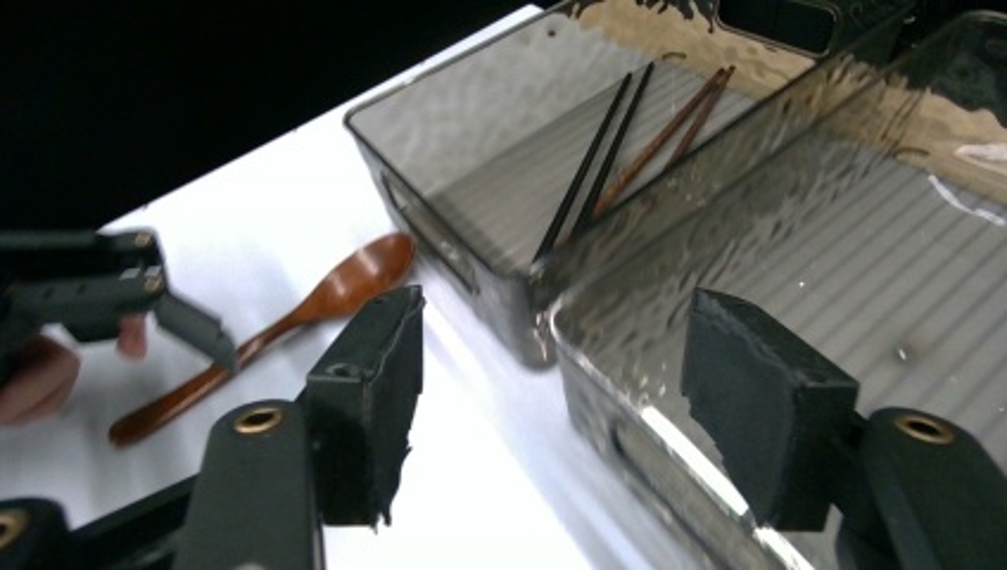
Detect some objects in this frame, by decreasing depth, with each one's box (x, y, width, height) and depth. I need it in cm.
brown wooden chopstick: [594, 66, 140, 150]; 36.0 cm
clear plastic bin: [347, 0, 565, 366]; 34.4 cm
black chopstick: [572, 62, 81, 173]; 30.5 cm
brown wooden spoon: [109, 233, 307, 213]; 28.9 cm
clear plastic bin: [551, 12, 456, 556]; 26.4 cm

